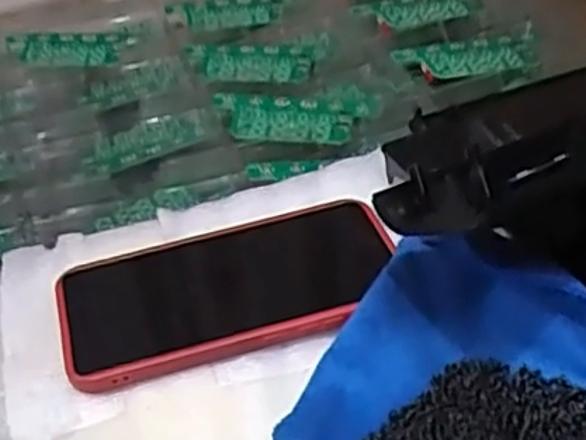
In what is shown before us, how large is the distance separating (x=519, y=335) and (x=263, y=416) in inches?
4.61

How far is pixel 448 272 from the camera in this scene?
15.15 inches

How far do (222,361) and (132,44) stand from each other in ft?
1.55

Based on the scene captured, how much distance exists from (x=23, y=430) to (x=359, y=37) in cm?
48.9

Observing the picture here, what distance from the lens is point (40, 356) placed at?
380mm

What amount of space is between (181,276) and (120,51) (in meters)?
0.40

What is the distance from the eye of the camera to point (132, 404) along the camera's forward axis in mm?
353

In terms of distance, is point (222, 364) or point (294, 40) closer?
point (222, 364)

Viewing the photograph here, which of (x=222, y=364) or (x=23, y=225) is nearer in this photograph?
(x=222, y=364)

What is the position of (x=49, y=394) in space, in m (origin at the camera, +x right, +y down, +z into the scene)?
(-0.109, 0.078, 0.362)

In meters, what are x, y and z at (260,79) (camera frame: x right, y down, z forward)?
(-0.028, -0.122, 0.712)

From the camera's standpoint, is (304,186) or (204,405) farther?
(304,186)

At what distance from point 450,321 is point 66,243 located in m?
0.21

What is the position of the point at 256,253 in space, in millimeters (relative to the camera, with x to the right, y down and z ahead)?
(-19, 18, 431)

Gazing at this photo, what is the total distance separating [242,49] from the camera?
73.7 cm

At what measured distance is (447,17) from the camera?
2.490 ft

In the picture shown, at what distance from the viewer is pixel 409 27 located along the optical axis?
0.74 metres

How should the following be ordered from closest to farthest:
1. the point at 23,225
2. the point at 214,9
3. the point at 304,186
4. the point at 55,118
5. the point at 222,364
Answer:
the point at 222,364 → the point at 304,186 → the point at 23,225 → the point at 55,118 → the point at 214,9

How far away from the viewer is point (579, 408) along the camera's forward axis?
33.1 cm

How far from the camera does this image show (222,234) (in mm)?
424

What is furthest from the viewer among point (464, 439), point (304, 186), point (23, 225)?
point (23, 225)

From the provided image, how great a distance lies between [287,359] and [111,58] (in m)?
0.47

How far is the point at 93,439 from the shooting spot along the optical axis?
0.34 metres
